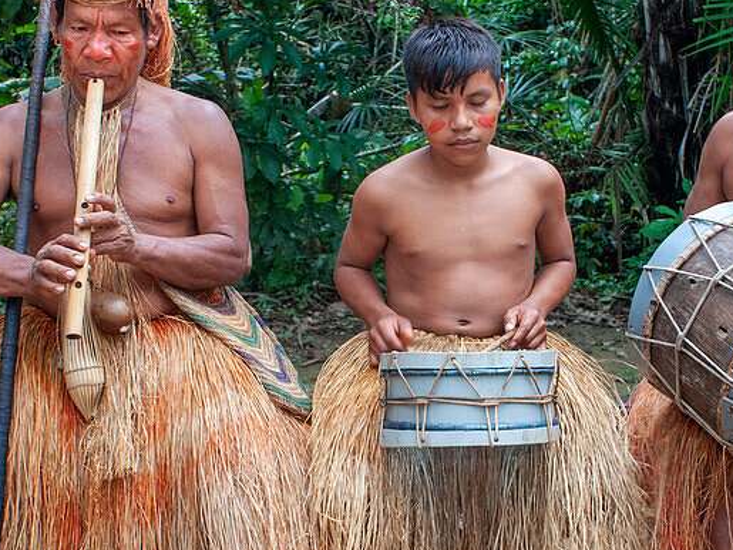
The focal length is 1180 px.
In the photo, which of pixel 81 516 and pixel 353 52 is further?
pixel 353 52

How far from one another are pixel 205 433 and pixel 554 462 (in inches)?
30.4

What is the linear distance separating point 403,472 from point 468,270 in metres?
0.49

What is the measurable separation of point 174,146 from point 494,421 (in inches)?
38.7

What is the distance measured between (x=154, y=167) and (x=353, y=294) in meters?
0.56

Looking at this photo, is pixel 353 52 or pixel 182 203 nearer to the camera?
pixel 182 203

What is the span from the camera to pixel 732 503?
2.66m

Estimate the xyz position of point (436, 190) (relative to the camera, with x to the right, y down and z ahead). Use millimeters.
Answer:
(162, -197, 2780)

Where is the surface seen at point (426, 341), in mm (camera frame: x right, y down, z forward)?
(136, 152, 2699)

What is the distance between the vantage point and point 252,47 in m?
4.94

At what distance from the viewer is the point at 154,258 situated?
259 centimetres

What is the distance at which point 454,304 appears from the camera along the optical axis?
8.99ft

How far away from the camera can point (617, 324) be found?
252 inches

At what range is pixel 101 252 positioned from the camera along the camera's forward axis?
2478 millimetres

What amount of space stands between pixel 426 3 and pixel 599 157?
7.44 feet

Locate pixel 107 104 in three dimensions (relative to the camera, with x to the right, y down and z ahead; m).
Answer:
(-0.61, -0.40, 2.79)

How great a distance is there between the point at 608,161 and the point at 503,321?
4.72 metres

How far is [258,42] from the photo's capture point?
4781 millimetres

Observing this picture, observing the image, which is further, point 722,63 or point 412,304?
point 722,63

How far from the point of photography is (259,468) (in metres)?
2.57

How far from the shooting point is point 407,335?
264cm
